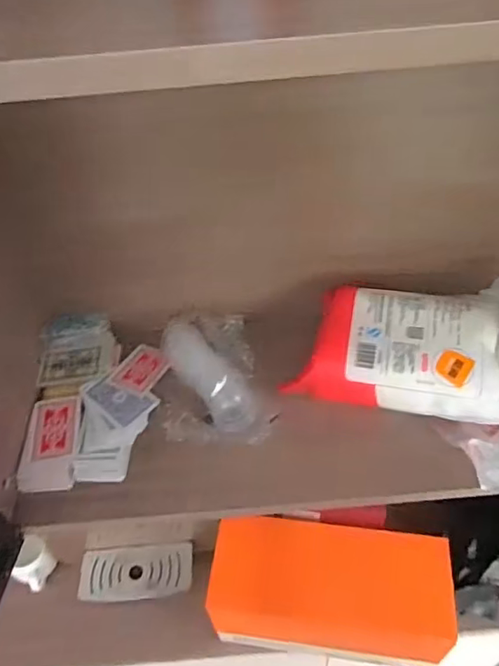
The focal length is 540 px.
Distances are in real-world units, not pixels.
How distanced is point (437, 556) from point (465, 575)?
0.155m

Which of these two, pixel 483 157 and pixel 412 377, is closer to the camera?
pixel 412 377

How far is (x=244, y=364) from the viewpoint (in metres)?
0.678

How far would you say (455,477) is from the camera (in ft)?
2.087

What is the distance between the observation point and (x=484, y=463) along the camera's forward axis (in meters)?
0.572

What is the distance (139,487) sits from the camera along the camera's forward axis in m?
0.610

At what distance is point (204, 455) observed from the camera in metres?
0.633

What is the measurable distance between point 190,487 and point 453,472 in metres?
0.302

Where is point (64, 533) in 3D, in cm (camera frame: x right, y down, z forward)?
(-33.8, 36.2, 103.3)

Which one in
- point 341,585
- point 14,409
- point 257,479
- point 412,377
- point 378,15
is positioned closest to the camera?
point 378,15

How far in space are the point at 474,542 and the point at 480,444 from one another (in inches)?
17.51

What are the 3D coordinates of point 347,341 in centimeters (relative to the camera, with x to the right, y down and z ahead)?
(11.4, 0.9, 62.5)

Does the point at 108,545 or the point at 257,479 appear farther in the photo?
the point at 108,545

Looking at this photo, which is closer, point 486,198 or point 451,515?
point 486,198

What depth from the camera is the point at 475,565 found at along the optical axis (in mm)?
948

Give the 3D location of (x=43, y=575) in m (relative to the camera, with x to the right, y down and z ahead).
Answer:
(-0.368, 0.428, 1.018)

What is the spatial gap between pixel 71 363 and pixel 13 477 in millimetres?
145

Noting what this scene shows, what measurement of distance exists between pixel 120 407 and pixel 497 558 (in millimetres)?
758

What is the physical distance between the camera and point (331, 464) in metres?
0.664

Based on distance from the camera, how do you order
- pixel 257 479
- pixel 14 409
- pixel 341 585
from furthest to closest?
1. pixel 341 585
2. pixel 14 409
3. pixel 257 479

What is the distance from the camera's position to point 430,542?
84.5cm

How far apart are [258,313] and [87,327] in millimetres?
282

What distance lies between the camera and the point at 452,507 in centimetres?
92.7
